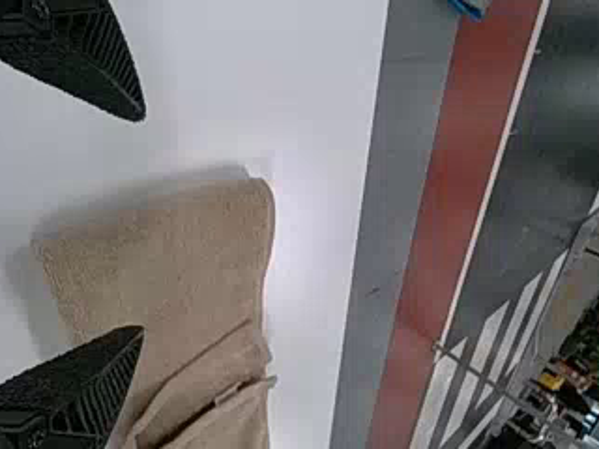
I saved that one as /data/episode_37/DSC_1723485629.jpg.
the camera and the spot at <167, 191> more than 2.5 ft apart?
No
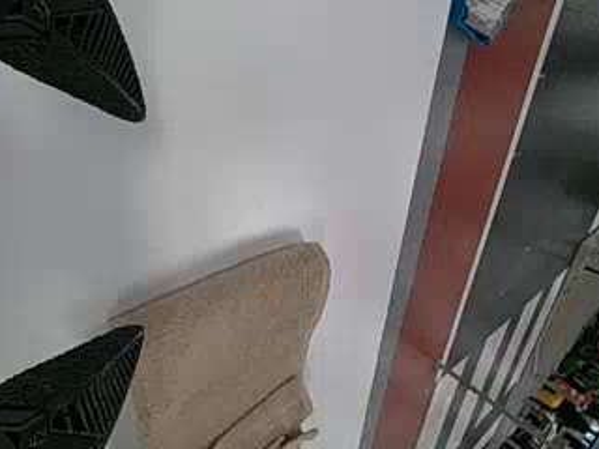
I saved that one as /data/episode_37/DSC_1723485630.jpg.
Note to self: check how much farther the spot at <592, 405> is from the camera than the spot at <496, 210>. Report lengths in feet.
16.0 ft
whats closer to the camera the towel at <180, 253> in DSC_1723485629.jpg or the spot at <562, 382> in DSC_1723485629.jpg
The towel at <180, 253> in DSC_1723485629.jpg
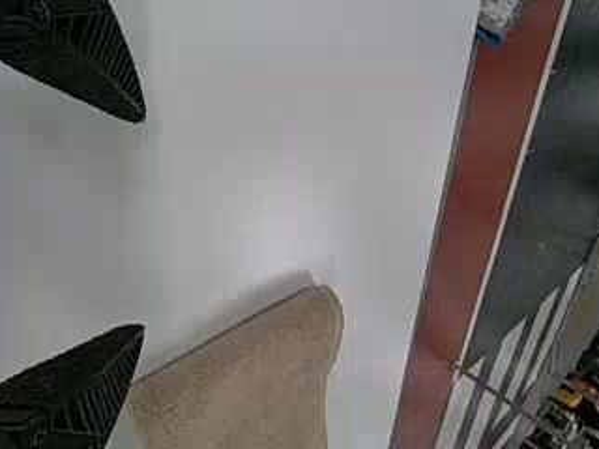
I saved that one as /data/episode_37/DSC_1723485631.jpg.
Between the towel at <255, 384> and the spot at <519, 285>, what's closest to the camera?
The towel at <255, 384>
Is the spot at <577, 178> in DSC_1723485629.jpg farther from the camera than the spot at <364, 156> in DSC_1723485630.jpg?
Yes
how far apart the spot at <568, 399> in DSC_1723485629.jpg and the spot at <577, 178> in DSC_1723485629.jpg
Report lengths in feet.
18.6 ft
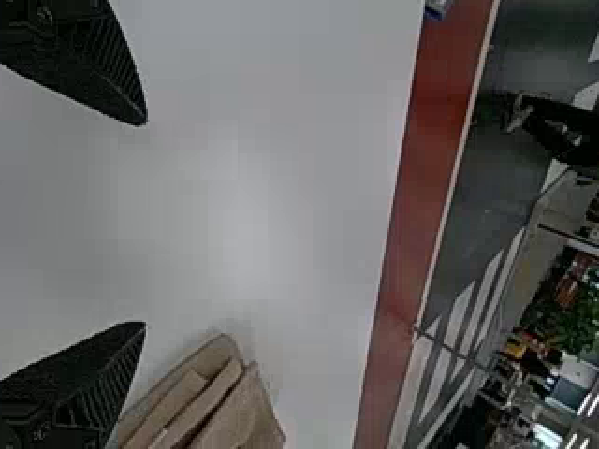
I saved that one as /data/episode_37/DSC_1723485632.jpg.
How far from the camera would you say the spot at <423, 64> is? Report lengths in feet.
6.8 ft
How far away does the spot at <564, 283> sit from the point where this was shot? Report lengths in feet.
29.0 ft
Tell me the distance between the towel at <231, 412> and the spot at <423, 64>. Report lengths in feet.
6.8 ft
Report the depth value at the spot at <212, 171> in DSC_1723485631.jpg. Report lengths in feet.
0.8 ft
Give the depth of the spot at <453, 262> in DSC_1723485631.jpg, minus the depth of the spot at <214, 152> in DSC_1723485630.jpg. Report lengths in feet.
7.4 ft
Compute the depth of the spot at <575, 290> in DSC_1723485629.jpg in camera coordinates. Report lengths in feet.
22.2 ft
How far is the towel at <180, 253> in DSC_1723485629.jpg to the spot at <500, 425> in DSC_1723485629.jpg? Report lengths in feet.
27.7 ft
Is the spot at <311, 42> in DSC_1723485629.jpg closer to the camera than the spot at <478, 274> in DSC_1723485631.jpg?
Yes
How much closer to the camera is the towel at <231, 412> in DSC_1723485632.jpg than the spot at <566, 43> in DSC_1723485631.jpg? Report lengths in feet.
6.7 ft
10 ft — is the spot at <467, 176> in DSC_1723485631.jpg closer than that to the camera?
Yes
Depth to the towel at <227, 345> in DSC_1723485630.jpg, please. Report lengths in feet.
1.0 ft
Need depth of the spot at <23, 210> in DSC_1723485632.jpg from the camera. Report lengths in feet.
0.7 ft
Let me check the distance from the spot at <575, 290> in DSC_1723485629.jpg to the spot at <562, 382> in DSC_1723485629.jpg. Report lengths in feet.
5.7 ft
